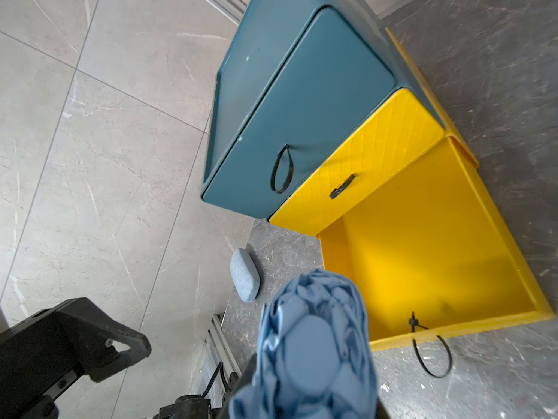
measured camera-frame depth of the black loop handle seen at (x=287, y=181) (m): 0.19
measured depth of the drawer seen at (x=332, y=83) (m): 0.17
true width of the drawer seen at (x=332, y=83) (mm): 71
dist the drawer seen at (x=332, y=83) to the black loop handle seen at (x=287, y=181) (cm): 7
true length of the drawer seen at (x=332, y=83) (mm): 182
